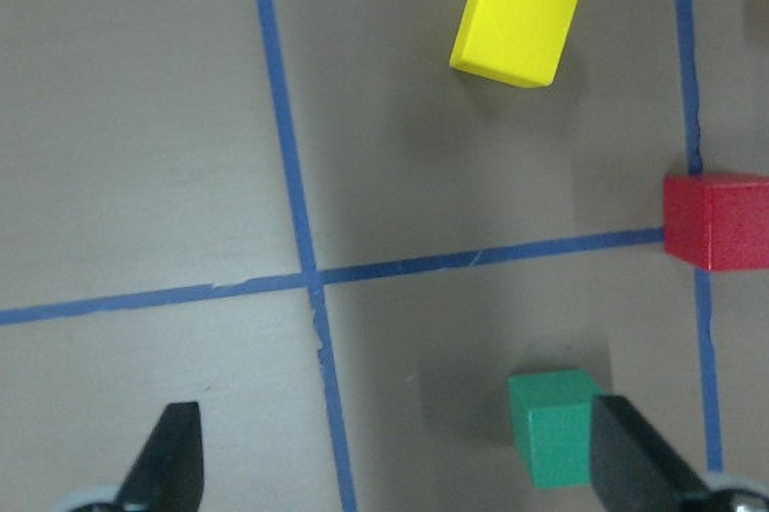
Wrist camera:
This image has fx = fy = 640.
If the gripper moves 12 in in the direction it points, is it still short of the green block @ x=549, y=401, or not? Answer: No
In this wrist-cam shot, is the green block @ x=549, y=401 right of the fingers? Answer: Yes
Please say distance from gripper finger tip until the yellow block @ x=517, y=21. Round it. Answer: 9 in
